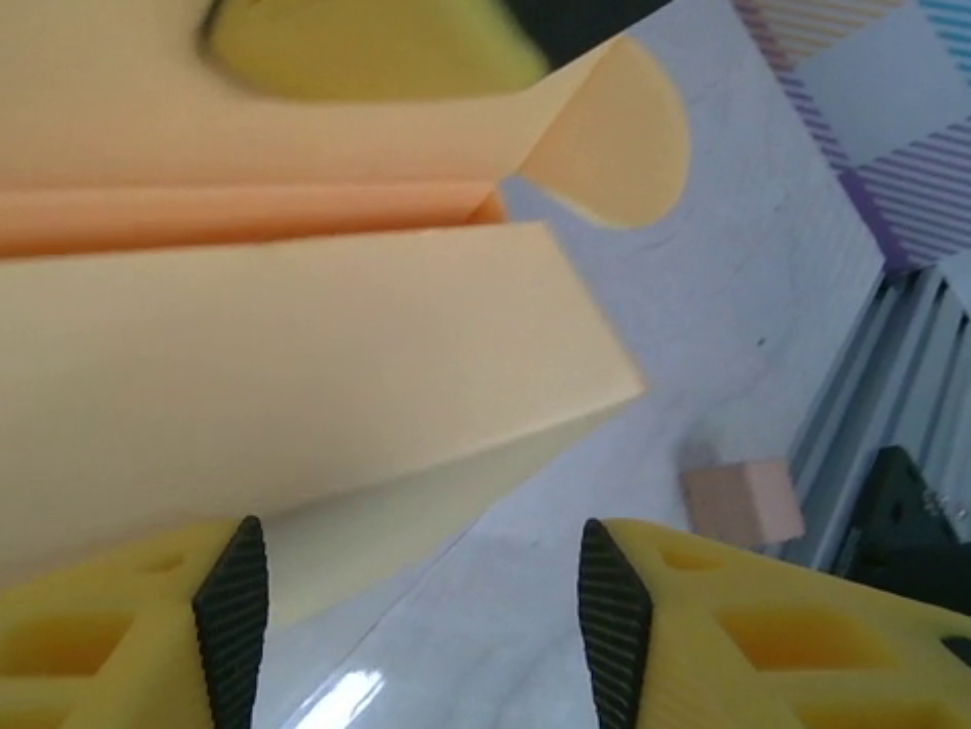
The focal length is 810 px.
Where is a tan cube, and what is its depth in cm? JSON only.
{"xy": [740, 502], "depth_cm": 30.5}
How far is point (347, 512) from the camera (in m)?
0.113
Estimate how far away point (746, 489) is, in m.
0.304
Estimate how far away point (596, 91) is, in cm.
15.8
